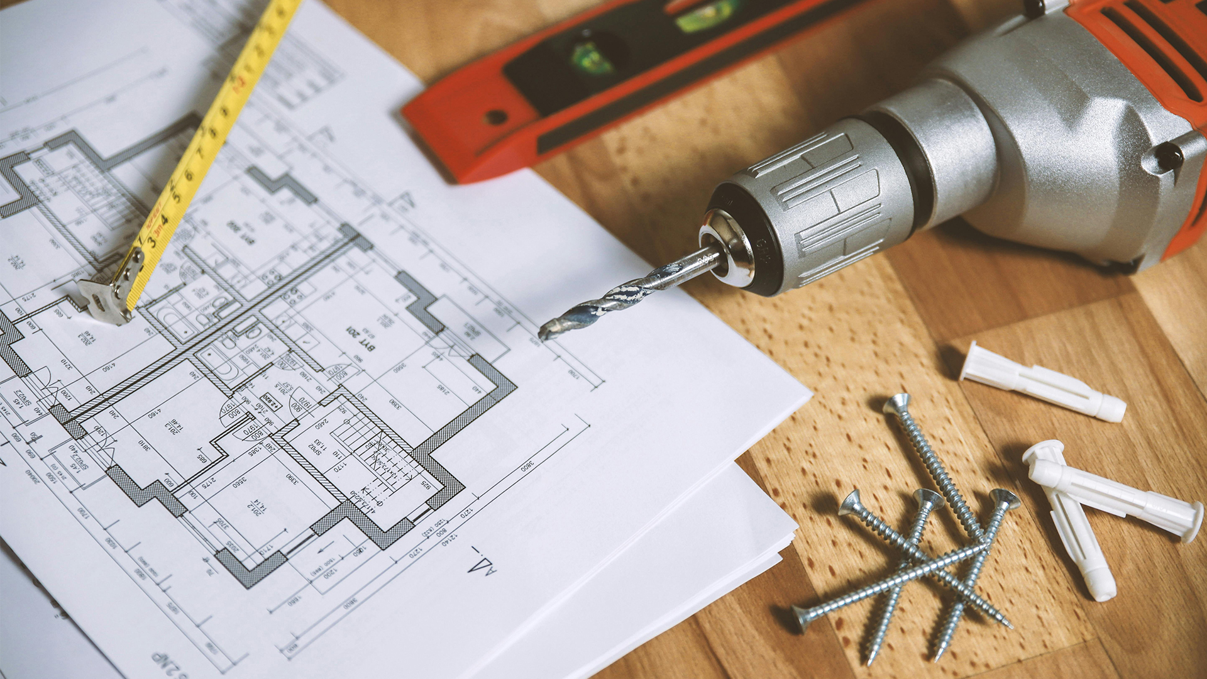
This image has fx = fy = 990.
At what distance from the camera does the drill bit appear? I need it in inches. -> 11.9 inches.
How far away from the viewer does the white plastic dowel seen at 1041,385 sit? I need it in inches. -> 12.8 inches.
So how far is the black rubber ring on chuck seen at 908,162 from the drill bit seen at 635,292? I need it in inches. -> 3.7 inches.
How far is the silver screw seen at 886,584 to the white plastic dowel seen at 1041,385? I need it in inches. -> 3.6 inches.
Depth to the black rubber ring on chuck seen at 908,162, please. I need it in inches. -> 12.2 inches.
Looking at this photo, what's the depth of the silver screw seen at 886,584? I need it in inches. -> 11.4 inches.
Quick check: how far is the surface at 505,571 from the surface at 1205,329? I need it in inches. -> 10.0 inches.
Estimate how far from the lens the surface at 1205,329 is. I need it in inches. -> 13.5 inches.
